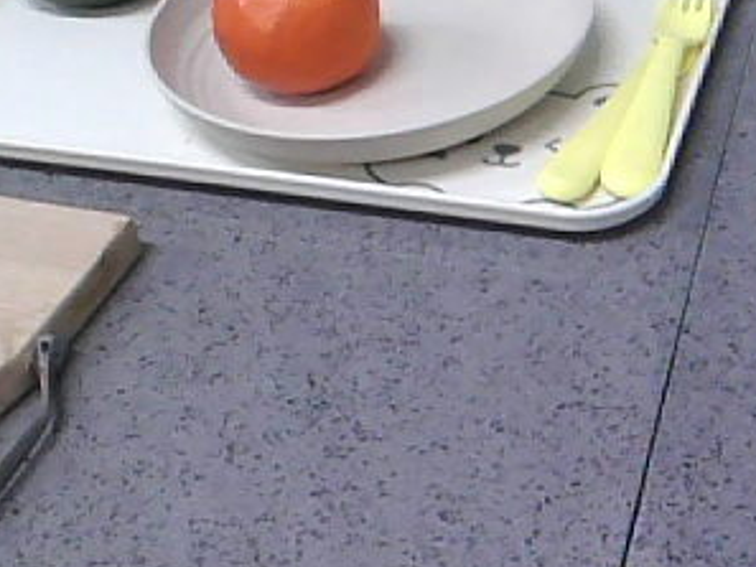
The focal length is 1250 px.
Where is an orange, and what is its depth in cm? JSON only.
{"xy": [296, 1], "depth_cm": 51.2}
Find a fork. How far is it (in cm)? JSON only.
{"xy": [632, 171], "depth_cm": 48.7}
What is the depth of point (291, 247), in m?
0.486
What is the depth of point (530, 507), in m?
0.384
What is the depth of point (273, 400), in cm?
42.5
